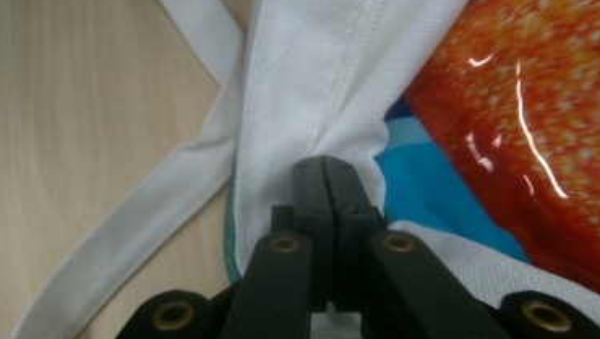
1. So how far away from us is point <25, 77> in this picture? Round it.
0.16 meters
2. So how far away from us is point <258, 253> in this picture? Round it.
0.07 meters
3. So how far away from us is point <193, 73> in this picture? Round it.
0.16 meters
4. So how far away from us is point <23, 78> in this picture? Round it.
0.16 meters
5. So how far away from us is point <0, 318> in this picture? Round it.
0.13 meters
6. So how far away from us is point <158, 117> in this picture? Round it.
0.15 meters
